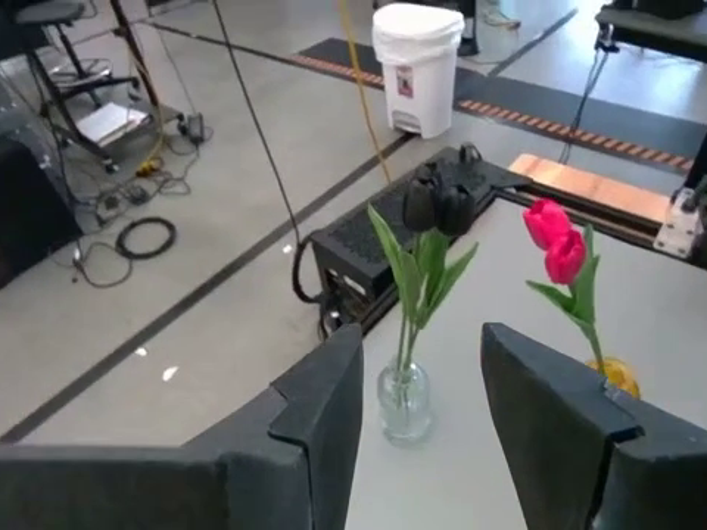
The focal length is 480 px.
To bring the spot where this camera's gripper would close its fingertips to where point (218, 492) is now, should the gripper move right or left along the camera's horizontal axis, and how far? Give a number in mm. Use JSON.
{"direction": "left", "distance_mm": 25}

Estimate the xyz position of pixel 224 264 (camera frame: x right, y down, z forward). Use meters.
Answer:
(-0.570, -0.003, 2.155)

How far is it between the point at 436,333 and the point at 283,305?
1.316 metres

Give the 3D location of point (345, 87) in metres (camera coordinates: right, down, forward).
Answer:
(-0.052, -1.242, 3.360)

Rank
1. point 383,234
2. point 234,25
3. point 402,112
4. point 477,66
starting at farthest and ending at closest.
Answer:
point 234,25 → point 477,66 → point 402,112 → point 383,234

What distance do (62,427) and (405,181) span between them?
4.621ft

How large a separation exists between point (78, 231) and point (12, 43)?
1.145 metres

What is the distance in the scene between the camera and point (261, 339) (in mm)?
1820

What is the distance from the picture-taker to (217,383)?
1698 millimetres

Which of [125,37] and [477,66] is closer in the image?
[125,37]

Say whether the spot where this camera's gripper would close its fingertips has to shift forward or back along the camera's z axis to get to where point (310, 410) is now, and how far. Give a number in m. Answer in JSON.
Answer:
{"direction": "back", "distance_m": 0.042}

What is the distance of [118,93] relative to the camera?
3.432 meters

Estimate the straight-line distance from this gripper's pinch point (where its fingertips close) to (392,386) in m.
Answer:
0.425

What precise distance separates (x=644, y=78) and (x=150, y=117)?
3146 mm

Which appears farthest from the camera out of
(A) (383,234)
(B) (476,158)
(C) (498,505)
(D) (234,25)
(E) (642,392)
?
(D) (234,25)

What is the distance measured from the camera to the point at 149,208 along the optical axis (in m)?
2.537

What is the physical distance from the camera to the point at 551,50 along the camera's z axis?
341.5 centimetres

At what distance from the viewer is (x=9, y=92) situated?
225.3cm

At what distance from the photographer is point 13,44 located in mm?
2634

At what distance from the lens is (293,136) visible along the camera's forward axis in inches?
115.80

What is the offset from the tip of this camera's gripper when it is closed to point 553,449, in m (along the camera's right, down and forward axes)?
(0.015, 0.008, -0.039)

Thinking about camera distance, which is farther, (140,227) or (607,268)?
(140,227)

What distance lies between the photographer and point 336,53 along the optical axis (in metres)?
3.818

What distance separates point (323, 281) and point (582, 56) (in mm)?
2962

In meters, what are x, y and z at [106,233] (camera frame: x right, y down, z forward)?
(-1.215, -0.156, 2.412)

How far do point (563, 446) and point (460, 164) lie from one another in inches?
58.18
